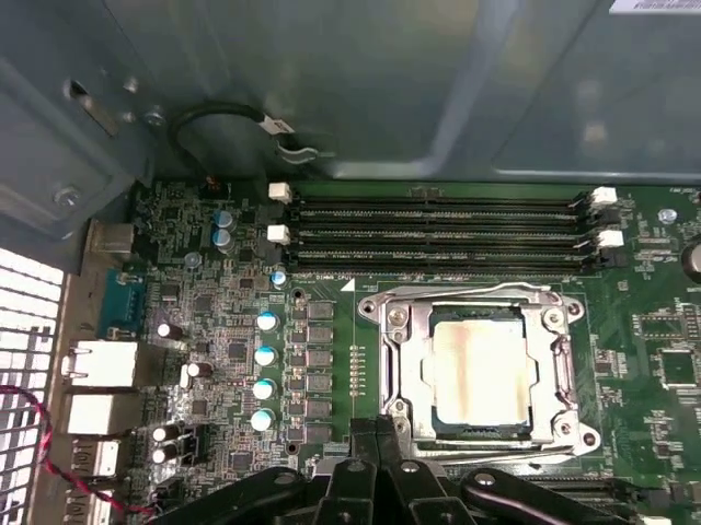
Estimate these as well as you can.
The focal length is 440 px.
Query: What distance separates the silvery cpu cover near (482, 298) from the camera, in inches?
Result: The camera is 7.7 in from the silvery cpu cover near (482, 298).
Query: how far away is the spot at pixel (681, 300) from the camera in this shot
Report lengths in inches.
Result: Somewhere near 7.9 in.
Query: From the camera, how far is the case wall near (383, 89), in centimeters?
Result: Close to 15.3 cm.
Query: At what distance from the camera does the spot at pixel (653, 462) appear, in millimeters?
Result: Looks like 183 mm.
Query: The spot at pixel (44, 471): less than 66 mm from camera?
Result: no
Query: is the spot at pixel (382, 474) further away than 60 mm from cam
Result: yes
